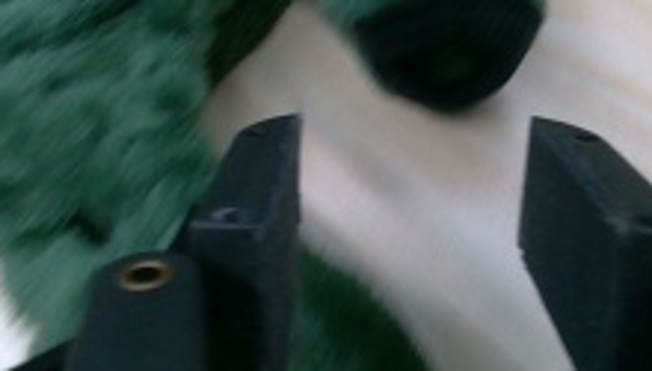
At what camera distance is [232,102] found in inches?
6.71

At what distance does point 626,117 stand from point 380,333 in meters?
0.094

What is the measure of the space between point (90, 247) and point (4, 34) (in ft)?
0.205

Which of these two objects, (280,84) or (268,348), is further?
(280,84)

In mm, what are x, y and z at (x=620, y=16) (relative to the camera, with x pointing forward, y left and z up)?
(167, -80, 45)

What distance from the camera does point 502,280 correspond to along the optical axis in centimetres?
14.4

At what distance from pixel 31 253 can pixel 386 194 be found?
0.077 m

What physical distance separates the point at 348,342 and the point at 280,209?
3.0cm

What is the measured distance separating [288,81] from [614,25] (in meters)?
0.089

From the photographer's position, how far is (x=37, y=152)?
0.431 feet

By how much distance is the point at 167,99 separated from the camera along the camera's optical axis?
13.5 centimetres

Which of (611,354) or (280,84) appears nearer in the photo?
(611,354)

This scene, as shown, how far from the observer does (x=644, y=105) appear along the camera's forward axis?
15.6 cm

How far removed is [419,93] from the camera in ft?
0.487

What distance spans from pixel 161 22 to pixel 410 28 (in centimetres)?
6.1

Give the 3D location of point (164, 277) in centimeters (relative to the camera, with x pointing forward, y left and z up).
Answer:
(6.9, 1.7, -0.9)

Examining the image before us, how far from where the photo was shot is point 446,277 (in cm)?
14.6

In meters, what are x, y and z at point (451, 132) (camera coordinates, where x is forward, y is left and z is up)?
(0.159, -0.032, 0.013)

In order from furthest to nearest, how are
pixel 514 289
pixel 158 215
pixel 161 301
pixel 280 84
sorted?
pixel 280 84, pixel 514 289, pixel 158 215, pixel 161 301

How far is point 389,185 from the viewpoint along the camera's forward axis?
156 millimetres

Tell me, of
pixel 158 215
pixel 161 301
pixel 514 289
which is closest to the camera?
pixel 161 301

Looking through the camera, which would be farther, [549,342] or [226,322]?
[549,342]

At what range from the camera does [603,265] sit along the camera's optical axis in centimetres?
7.3
